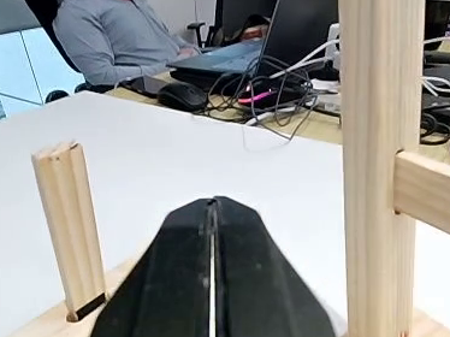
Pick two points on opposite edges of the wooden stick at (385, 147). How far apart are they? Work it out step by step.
Real size ≈ 3.2 cm
Edge pixels: (344, 147), (416, 147)
Apparent size = 416 − 344 = 72 px
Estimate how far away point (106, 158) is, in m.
0.49
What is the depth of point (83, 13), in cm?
112.0
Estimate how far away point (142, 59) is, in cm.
122.9
